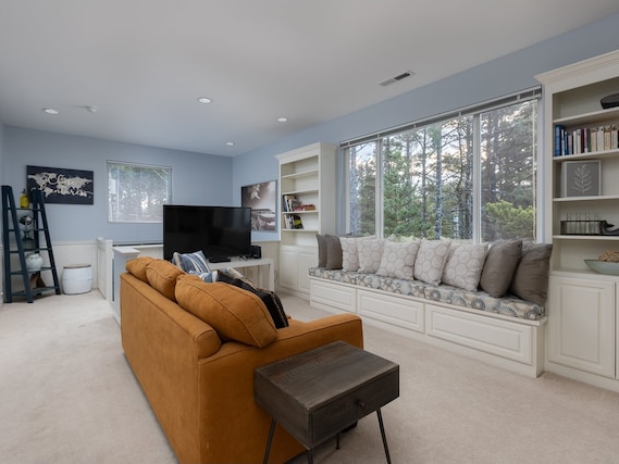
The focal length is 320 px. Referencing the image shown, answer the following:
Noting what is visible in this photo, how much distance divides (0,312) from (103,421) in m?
3.26

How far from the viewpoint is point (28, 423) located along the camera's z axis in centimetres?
169

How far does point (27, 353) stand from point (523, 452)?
3522 mm

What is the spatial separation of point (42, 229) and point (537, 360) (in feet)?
19.9

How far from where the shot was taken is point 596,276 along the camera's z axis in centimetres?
229

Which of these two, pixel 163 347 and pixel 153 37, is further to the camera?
pixel 153 37

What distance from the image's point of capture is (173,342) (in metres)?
1.36

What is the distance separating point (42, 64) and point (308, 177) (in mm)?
3283

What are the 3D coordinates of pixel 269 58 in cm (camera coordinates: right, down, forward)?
(-36, -155, 283)

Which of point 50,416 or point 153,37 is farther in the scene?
point 153,37

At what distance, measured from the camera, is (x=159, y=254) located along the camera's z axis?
13.3 ft

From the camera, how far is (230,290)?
137 centimetres

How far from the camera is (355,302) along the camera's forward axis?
362cm

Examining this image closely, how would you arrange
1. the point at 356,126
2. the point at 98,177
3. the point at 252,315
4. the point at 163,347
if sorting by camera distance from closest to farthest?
1. the point at 252,315
2. the point at 163,347
3. the point at 356,126
4. the point at 98,177

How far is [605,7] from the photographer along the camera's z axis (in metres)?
2.30

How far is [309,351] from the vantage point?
1457 millimetres

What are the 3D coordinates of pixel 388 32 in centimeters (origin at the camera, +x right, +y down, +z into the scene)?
(61, -154, 249)

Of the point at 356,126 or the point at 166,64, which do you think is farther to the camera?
the point at 356,126

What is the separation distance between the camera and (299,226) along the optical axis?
4.88 metres

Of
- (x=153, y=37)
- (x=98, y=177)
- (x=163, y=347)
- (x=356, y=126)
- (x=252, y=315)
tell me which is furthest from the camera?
(x=98, y=177)

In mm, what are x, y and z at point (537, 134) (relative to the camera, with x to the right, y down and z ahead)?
(1938, -834, 2796)

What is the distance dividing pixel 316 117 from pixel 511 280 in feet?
10.2

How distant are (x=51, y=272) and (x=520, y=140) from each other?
248 inches
